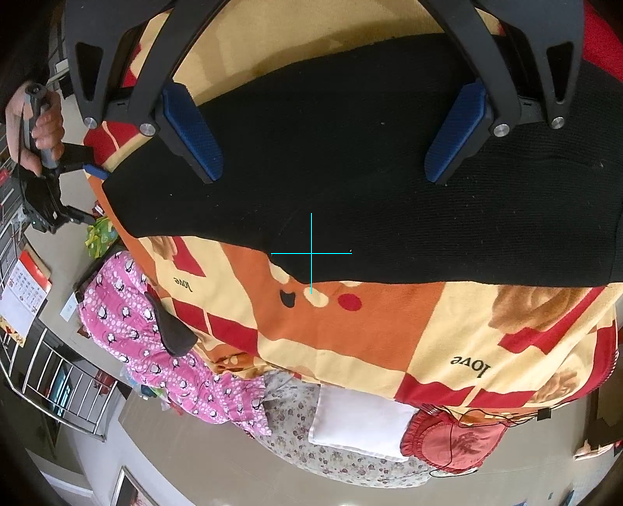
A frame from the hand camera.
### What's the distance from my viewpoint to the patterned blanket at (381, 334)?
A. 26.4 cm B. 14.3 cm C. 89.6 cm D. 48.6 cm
A

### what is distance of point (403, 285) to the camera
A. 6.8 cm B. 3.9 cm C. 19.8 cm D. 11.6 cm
C

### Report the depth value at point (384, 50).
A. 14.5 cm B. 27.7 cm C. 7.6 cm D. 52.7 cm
C

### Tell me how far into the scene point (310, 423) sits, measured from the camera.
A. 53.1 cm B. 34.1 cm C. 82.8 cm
C

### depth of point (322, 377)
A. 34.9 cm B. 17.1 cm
A

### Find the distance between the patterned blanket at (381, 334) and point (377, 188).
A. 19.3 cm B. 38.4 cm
A

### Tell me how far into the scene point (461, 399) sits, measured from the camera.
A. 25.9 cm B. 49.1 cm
A

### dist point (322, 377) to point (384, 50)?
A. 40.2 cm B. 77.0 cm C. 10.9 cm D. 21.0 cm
A

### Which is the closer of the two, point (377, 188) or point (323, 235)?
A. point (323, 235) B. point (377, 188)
B

